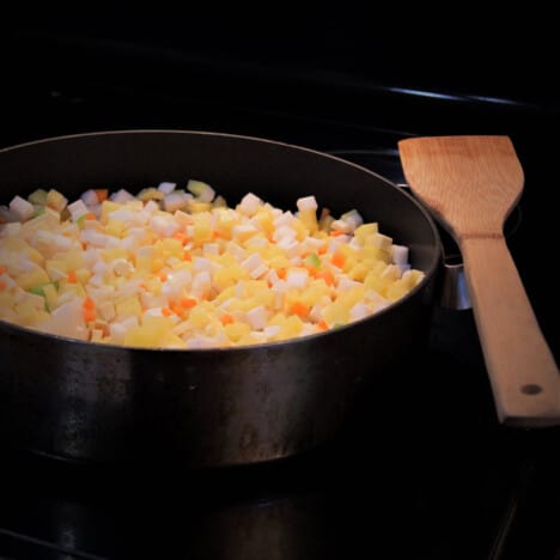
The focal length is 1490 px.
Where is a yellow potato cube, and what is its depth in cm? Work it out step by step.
Pixel: (32, 278)
Edge pixels: (16, 281), (48, 275)
Apparent span = √((48 - 16)² + (281 - 275)²) = 33 px
Real span ≈ 1.6 cm
Distance = focal length × real span / apparent span = 1490 × 1.6 / 33 = 72.2 cm
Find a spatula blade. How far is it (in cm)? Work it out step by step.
Pixel: (464, 180)
Edge pixels: (399, 151), (516, 202)
Apparent span = √((516 - 399)² + (202 - 151)²) = 128 px
Real span ≈ 6.8 cm
Distance = focal length × real span / apparent span = 1490 × 6.8 / 128 = 79.2 cm
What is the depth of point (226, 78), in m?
0.965
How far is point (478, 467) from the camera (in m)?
0.673
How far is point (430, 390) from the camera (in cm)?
72.3
